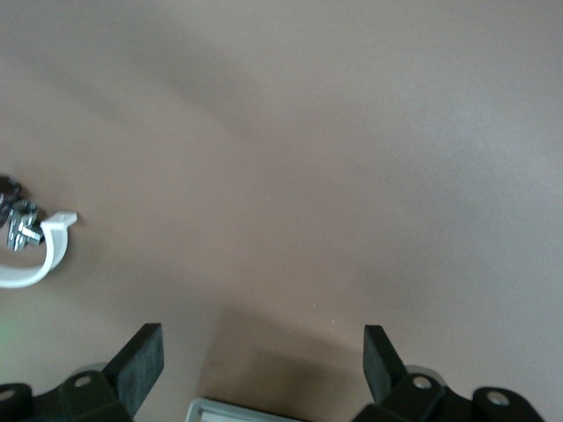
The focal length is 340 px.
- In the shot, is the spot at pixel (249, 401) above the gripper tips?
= no
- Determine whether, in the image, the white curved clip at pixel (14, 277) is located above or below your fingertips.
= above
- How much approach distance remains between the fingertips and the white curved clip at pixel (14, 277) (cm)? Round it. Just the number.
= 24
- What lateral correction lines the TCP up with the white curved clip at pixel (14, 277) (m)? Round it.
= 0.32 to the left
